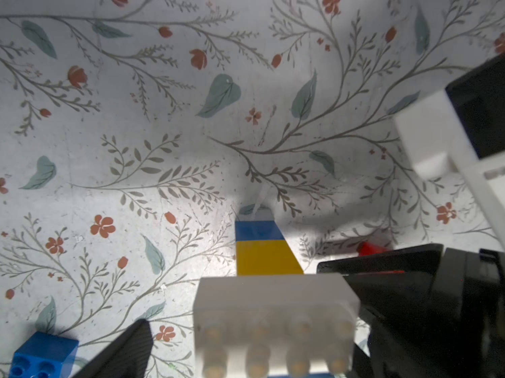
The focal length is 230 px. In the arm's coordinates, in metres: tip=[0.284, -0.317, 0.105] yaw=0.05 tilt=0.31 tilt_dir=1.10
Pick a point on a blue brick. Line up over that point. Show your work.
Blue brick: at (44, 359)
Where the gripper would land: (258, 329)
Offset right in the image: about -0.142 m
Offset up in the image: about -0.065 m
Image right, in the arm's axes = (cos(yaw), sin(yaw)) = (cos(0.05), sin(0.05)) = (0.999, 0.050)
Image up, in the arm's axes = (-sin(yaw), cos(yaw)) = (-0.050, 0.999)
Move = offset right * image right + offset up * image up = -0.142 * (0.999, 0.050) + (-0.065) * (-0.050, 0.999) = (-0.139, -0.072) m
Goal = tip + move = (0.284, -0.317) + (-0.139, -0.072) = (0.145, -0.389) m
Distance to move = sqrt((-0.139)^2 + (-0.072)^2) = 0.157 m
Lined up before moving (within 0.02 m)? 0.157 >= 0.02, so no
